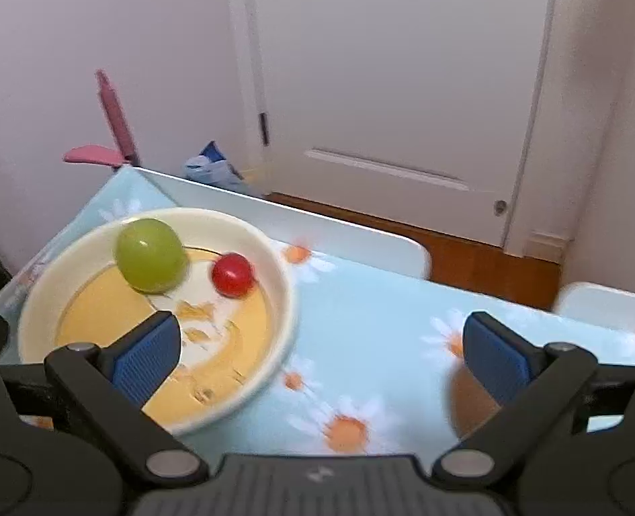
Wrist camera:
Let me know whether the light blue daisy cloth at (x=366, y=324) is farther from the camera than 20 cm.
Yep.
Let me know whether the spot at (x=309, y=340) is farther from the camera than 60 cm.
Nope.
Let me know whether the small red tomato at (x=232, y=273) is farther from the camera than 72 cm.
Nope.
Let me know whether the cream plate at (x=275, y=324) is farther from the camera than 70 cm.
Nope.
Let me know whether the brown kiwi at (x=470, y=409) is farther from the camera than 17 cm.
Yep.
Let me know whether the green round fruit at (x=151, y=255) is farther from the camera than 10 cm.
Yep.
